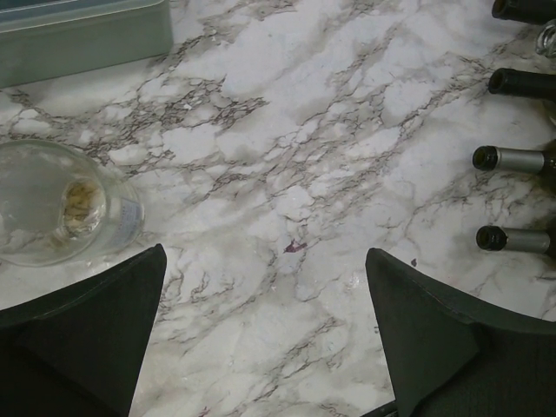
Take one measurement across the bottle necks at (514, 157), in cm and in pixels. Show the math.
True span ≈ 2.3 cm
Edge pixels: (513, 170), (515, 149)
Span in the image = √((515 - 513)² + (170 - 149)²) = 21 px
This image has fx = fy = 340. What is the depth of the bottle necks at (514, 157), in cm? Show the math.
Distance = focal length × true span / span in the image = 340 × 2.3 / 21 = 37.2 cm
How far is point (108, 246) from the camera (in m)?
0.29
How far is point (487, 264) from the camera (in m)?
0.42
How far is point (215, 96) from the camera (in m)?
0.39
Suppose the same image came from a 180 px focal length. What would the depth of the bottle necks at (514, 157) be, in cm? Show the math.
Distance = focal length × true span / span in the image = 180 × 2.3 / 21 = 19.7 cm
